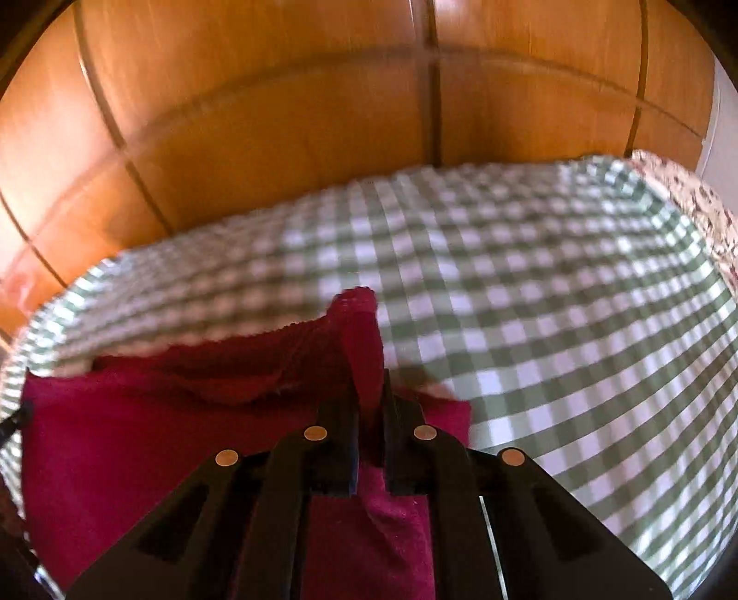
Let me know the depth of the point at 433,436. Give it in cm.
7.5

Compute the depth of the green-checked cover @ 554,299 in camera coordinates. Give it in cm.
16.8

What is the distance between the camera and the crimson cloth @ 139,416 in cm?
15.3

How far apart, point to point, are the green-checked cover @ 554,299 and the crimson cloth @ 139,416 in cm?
31.5

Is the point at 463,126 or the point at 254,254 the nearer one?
point at 254,254

